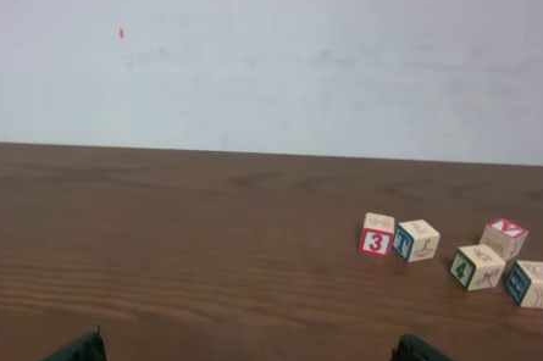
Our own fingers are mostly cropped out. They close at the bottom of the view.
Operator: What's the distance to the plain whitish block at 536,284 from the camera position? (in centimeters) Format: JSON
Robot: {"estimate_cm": 32.3}
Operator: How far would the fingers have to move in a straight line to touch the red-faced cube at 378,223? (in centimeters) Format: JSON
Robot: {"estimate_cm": 32.1}
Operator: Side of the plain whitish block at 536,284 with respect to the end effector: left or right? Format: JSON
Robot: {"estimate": "right"}
